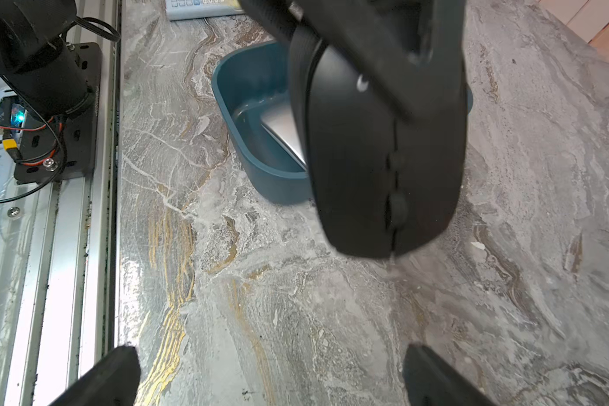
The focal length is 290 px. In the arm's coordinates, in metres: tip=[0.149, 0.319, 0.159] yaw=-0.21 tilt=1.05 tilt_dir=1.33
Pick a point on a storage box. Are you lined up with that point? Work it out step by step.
Storage box: at (248, 86)
Where the gripper would land if it went straight down: (264, 382)
Gap right in the image ≈ -0.028 m
Gap up in the image ≈ 0.268 m
Image right, in the arm's axes = (cos(yaw), sin(yaw)) = (cos(-0.21), sin(-0.21)) = (0.978, -0.208)
Image up, in the arm's axes = (-sin(yaw), cos(yaw)) = (0.208, 0.978)
Move = gap right · image right + gap up · image up = -0.028 · (0.978, -0.208) + 0.268 · (0.208, 0.978) = (0.028, 0.268) m
Goal = tip + move = (0.149, 0.319) + (0.028, 0.268) = (0.177, 0.587) m
Length of the move = √(0.028² + 0.268²) = 0.269 m
Lined up (within 0.02 m)? 0.269 ≥ 0.02, so no
